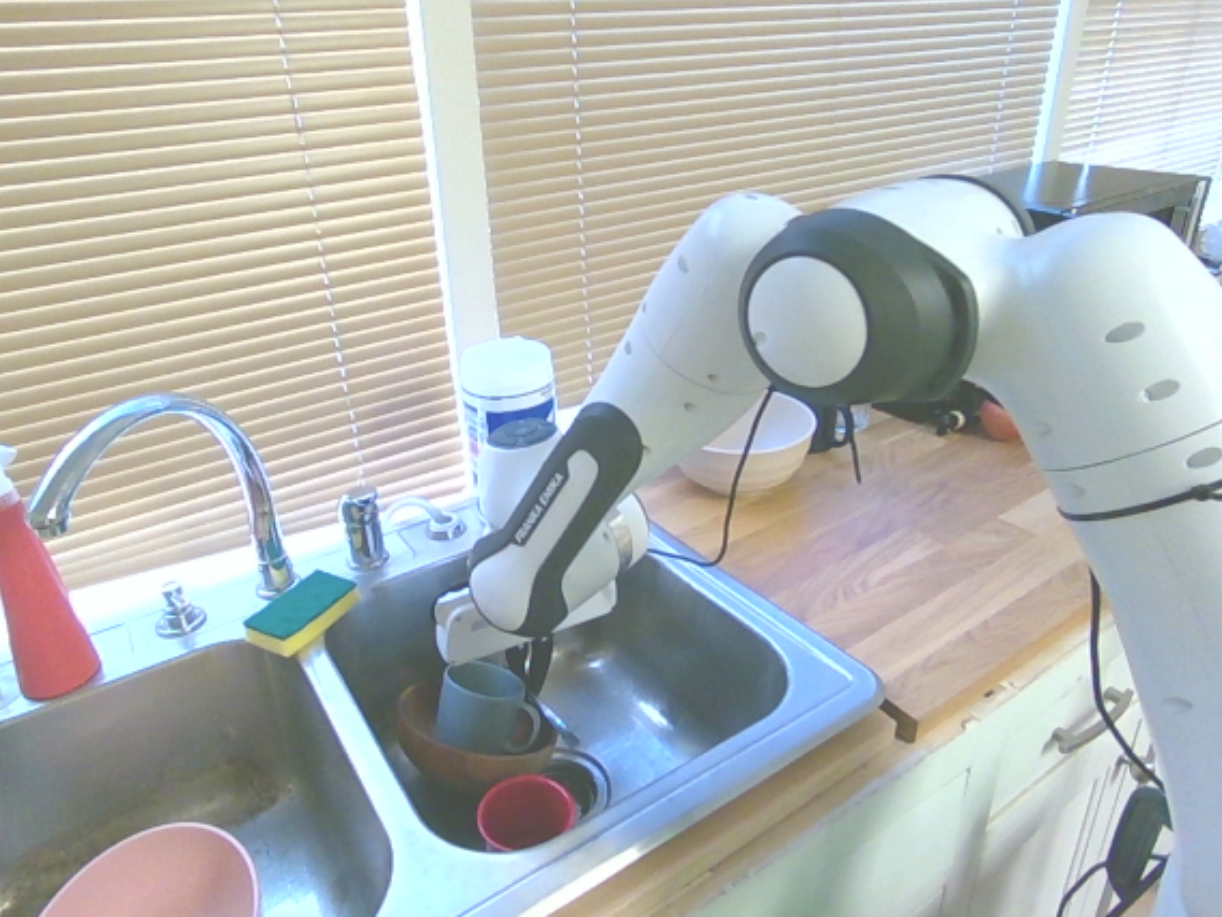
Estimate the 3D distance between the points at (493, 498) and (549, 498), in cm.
16.4
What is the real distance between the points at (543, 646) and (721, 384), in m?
0.465
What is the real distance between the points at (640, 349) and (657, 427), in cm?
5.6
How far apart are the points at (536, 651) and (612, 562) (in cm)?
23.7
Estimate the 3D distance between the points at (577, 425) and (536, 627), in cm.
18.9
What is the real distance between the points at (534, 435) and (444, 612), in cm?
21.4
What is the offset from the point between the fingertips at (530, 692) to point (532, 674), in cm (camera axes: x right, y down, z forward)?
0.3, -2.6, -1.8
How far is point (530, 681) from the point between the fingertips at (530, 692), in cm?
3.2
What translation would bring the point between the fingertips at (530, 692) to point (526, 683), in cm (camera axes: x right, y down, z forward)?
-0.4, -1.8, -2.6
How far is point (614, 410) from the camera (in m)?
0.603
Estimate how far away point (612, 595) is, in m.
0.925
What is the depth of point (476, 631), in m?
0.868
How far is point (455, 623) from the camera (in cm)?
85.0
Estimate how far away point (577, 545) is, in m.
0.647
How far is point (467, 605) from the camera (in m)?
0.851
